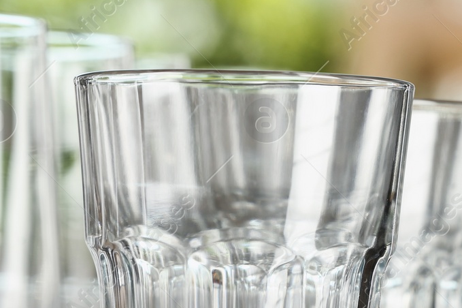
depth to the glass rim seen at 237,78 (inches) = 18.7
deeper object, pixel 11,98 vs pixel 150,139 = pixel 11,98
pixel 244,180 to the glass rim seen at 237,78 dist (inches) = 1.0
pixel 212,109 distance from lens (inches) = 18.8
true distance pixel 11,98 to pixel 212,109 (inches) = 4.8
